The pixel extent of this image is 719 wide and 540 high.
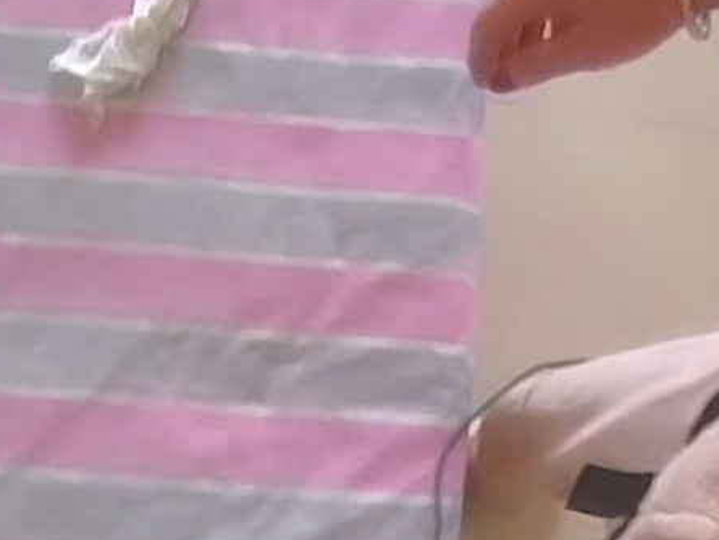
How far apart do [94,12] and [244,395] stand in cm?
37.4

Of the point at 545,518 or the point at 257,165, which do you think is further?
the point at 545,518

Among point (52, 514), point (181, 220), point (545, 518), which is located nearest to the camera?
point (52, 514)

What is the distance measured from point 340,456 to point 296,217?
207 mm

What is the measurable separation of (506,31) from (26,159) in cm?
45.4

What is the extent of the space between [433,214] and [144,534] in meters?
0.365

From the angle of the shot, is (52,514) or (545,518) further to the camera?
(545,518)

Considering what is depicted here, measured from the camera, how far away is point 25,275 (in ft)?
2.589

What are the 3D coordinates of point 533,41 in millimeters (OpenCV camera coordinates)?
(92, -122, 541)

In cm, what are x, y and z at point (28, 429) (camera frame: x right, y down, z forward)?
(-26.8, 12.9, 75.5)

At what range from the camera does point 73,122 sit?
2.712 feet

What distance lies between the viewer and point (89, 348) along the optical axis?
0.786m

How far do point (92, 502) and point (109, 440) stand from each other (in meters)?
0.050

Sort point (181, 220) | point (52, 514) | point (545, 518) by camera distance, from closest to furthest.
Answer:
point (52, 514), point (181, 220), point (545, 518)

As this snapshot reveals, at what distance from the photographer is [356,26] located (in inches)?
35.24

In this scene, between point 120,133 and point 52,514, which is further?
point 120,133

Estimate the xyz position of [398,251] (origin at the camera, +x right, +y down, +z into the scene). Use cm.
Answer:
(3.2, -1.5, 83.7)

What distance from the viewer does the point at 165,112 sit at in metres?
0.844

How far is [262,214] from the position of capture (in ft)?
2.731

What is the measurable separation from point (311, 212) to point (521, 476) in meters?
0.549

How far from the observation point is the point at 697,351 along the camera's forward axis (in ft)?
2.288

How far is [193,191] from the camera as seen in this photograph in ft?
2.717

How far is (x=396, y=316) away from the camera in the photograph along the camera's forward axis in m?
0.832
